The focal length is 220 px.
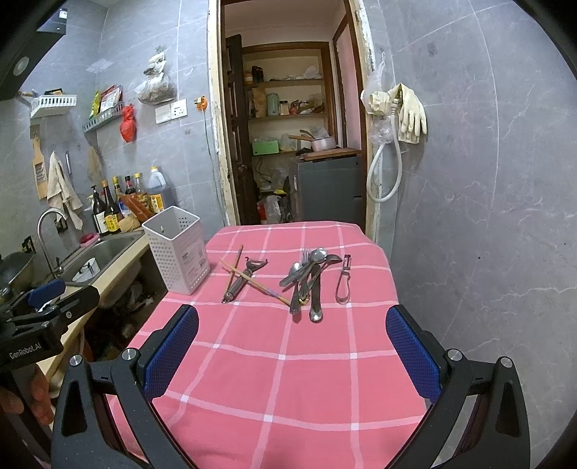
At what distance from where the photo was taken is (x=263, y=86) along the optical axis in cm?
182.4

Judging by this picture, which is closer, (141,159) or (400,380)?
(400,380)

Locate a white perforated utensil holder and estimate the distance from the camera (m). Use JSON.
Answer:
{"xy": [179, 248], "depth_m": 0.401}

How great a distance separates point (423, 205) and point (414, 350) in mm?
882

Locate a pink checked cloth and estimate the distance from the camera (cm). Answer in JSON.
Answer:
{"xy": [284, 360], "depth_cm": 28.3}

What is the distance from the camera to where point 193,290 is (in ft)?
1.487

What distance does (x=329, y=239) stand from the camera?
23.29 inches

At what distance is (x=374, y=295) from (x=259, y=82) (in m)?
2.224

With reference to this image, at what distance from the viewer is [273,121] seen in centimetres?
202.0

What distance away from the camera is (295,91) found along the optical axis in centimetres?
189.7

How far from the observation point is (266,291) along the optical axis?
0.432m

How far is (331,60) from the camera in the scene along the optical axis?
62.43 inches

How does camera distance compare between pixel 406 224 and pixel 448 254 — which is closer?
pixel 448 254

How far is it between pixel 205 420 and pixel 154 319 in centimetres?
25.3

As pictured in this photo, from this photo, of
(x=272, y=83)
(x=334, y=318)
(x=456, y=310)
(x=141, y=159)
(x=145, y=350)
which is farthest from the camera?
(x=272, y=83)

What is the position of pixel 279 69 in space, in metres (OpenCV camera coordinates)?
(-0.101, -1.782, 1.757)

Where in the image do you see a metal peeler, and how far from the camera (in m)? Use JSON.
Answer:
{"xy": [236, 288], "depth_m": 0.438}

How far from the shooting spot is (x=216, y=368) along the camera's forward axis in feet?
0.874

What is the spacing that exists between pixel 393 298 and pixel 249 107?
7.086ft

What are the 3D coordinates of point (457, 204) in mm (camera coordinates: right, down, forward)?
(545, -129, 563)

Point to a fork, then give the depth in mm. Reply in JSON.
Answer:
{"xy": [307, 276], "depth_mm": 462}
